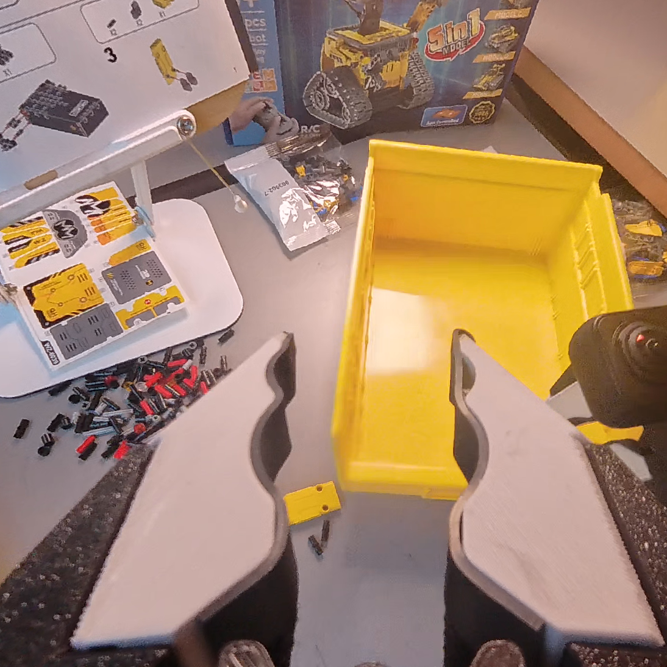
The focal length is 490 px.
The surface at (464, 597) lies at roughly 0.07 meters from the camera.
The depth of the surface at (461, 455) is 0.11 meters.
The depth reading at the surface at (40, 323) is 0.46 meters.
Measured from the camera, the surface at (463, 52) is 0.54 meters away.
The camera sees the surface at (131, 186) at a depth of 0.57 meters.
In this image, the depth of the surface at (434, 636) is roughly 0.33 meters.
